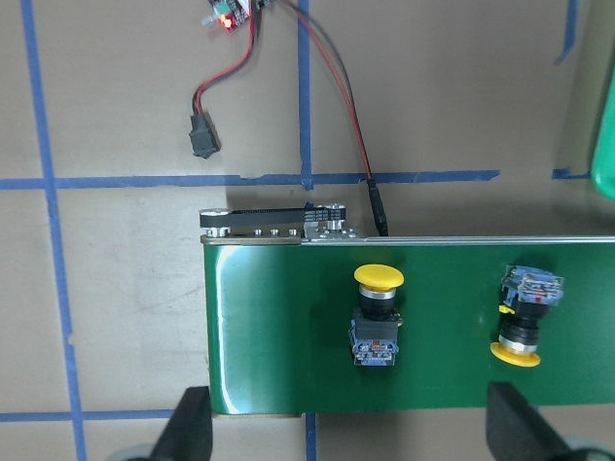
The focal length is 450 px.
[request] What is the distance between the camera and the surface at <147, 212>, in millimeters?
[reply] Roughly 434 millimeters.
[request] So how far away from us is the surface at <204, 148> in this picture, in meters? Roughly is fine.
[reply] It's about 0.41 meters away.
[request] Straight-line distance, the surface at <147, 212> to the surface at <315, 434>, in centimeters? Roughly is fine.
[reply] I get 29 centimeters.
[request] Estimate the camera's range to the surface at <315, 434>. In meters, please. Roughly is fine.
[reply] 0.48 meters from the camera.
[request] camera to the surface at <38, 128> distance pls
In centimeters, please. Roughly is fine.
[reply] It's 42 centimeters away.
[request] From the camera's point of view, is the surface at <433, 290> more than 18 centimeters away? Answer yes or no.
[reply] Yes.
